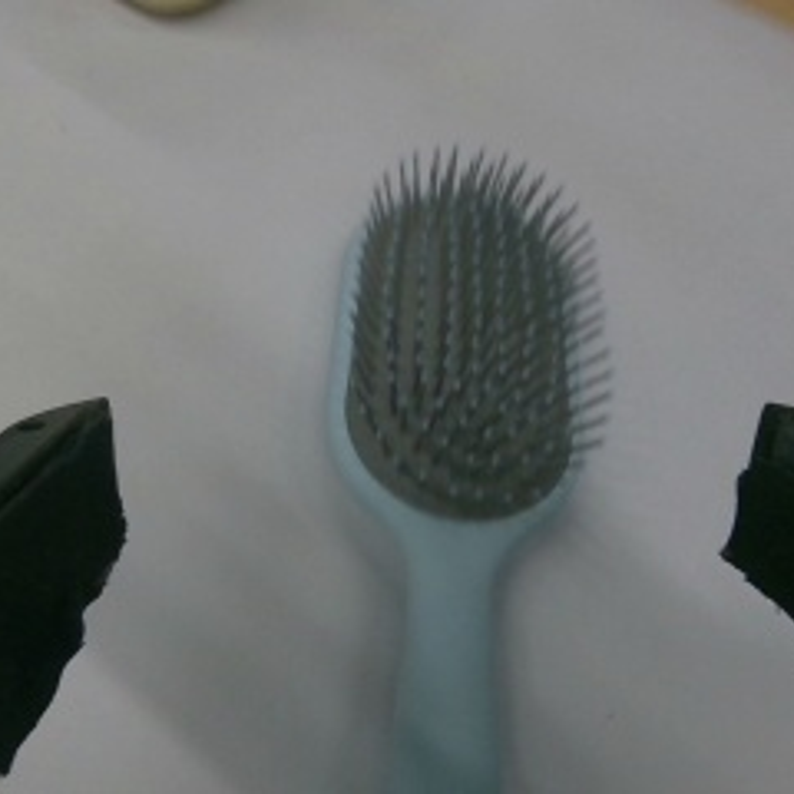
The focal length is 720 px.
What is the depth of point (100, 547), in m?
0.08
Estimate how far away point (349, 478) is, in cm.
18.8
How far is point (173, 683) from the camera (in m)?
0.17
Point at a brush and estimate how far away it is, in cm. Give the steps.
Position in the image: (468, 385)
Endpoints: (337, 463), (571, 484)
Apparent size = sqrt((571 - 337)^2 + (484 - 463)^2) = 235 px
True size: about 6.0 cm
Depth = focal length * true size / apparent size = 720 * 6.0 / 235 = 18.4 cm
